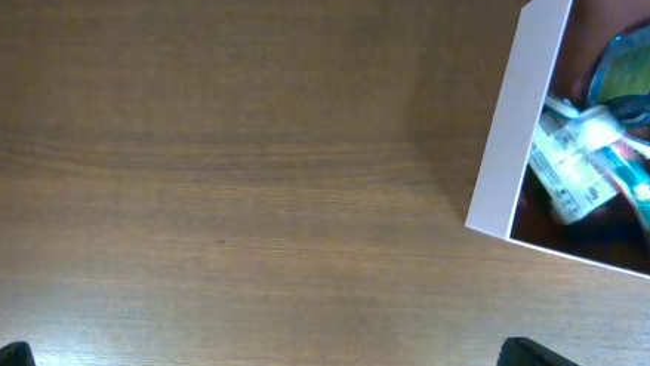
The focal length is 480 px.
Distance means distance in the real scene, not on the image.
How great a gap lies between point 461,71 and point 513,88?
50 millimetres

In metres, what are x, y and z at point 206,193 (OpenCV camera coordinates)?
(-0.108, 0.009, 0.429)

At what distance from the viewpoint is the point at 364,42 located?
0.428m

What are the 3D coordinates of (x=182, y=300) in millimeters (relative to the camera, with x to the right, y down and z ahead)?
(-131, 108, 429)

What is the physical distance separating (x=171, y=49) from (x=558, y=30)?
0.308 meters

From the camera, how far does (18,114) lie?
0.428m

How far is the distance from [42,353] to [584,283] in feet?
1.629

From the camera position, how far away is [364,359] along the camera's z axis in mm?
430

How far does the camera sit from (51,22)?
0.428 m

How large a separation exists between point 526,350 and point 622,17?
39.2 centimetres

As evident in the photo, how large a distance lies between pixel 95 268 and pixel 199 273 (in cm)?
10.0

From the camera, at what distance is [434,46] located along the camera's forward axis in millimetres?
428

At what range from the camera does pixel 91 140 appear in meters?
0.428

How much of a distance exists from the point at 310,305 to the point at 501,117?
0.741 ft

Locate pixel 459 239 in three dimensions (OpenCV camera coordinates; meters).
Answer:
(0.115, 0.049, 0.429)

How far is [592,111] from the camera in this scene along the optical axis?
0.389m

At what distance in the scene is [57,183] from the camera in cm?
42.9

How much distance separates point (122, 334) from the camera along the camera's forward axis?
0.429 metres
